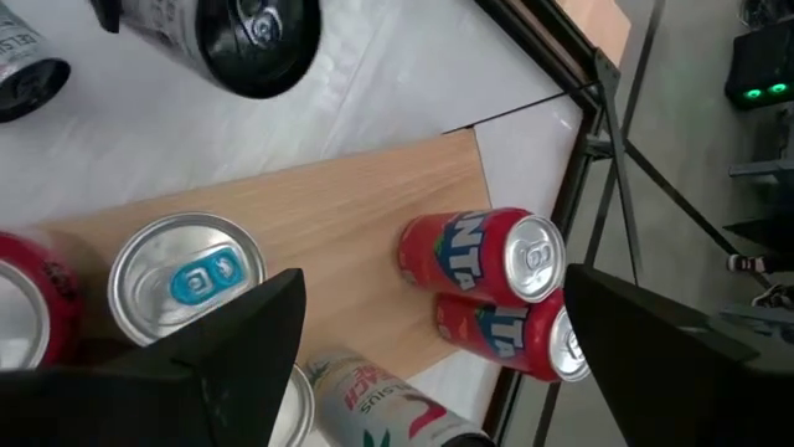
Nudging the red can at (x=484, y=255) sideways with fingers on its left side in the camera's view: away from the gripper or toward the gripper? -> away from the gripper
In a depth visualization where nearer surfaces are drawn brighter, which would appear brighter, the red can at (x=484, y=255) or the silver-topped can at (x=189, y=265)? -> the silver-topped can
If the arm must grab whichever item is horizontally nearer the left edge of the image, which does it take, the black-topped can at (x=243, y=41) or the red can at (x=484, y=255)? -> the black-topped can
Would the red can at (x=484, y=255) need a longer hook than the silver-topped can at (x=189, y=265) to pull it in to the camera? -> yes
